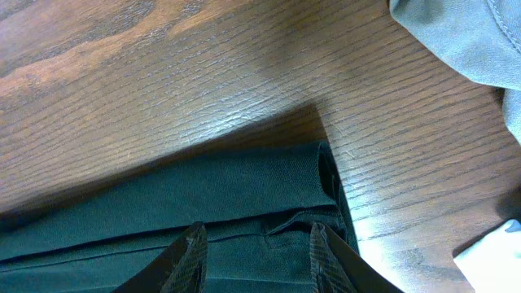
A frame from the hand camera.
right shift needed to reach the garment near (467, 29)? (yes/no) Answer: yes
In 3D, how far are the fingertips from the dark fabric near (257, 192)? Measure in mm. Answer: The dark fabric near (257, 192) lies roughly 64 millimeters from the fingertips.
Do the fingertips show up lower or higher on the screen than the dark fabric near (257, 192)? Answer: The fingertips are lower in the camera image.
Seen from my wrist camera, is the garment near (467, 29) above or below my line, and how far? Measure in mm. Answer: Aligning the fingers with the garment near (467, 29), as seen in the wrist camera, takes a vertical move of 70 millimeters up.
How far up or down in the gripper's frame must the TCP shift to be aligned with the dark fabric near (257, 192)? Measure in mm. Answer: In the tool frame, the vertical correction needed to align with the dark fabric near (257, 192) is 20 millimeters down.
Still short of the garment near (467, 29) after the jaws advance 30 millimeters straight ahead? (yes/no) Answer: yes
